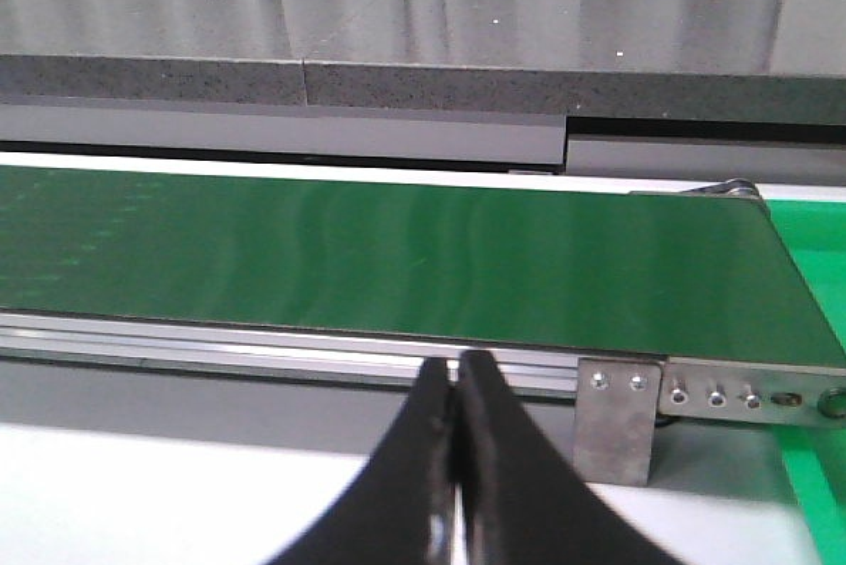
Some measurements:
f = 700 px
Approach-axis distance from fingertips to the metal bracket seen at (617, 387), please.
about 15.3cm

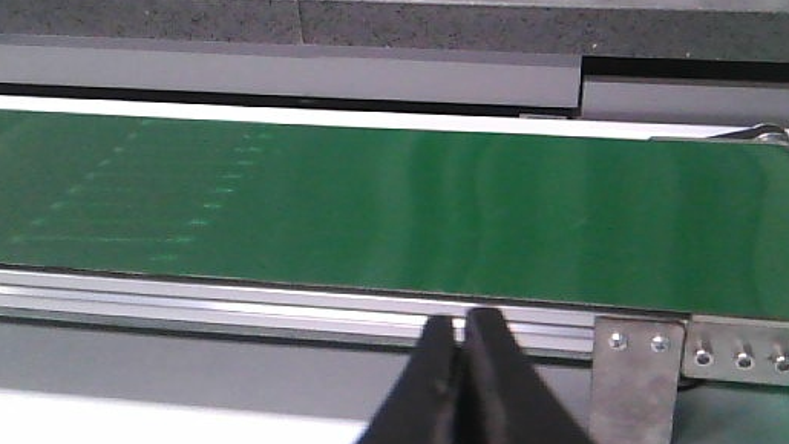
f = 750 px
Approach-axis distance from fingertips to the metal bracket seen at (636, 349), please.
about 15.4cm

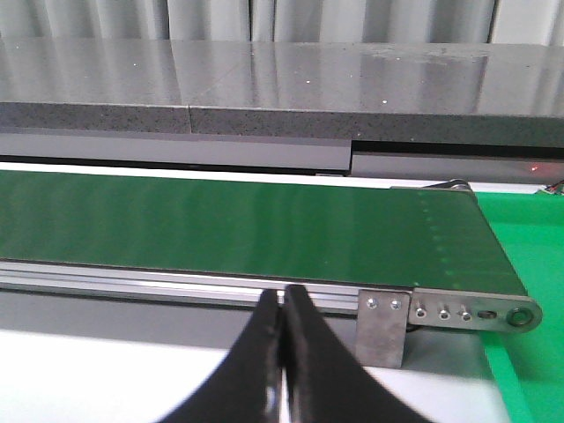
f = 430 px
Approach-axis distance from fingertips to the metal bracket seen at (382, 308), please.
about 15.5cm

